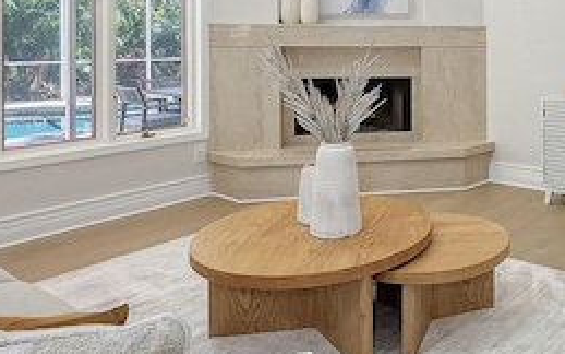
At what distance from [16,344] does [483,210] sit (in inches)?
165

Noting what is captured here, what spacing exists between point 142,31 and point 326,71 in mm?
1449

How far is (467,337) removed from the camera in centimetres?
272

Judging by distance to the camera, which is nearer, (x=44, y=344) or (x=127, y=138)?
(x=44, y=344)

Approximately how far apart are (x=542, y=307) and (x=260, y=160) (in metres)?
2.85

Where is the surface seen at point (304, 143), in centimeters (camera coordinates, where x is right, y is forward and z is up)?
(22, 581, 30)

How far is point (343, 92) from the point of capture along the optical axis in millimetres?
2859

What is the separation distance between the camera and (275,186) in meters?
5.44

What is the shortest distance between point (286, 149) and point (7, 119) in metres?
1.93

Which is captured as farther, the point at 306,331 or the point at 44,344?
the point at 306,331

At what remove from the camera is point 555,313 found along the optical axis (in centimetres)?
286

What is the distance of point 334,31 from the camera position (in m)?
5.51

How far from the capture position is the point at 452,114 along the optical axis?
5.58 m

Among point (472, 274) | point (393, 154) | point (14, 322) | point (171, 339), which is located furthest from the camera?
point (393, 154)

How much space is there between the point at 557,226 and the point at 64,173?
3.37 metres

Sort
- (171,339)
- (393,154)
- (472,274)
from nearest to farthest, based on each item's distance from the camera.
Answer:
(171,339)
(472,274)
(393,154)

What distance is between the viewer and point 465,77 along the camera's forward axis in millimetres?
5528

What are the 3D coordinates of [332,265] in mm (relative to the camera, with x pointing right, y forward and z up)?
(204, 2557, -333)

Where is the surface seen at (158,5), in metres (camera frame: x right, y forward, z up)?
(-0.91, 5.49, 1.35)

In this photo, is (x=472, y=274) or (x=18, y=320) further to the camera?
(x=472, y=274)

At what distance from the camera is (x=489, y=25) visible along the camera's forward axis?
17.8 ft

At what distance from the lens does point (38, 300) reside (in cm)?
229

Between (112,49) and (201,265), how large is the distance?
115 inches
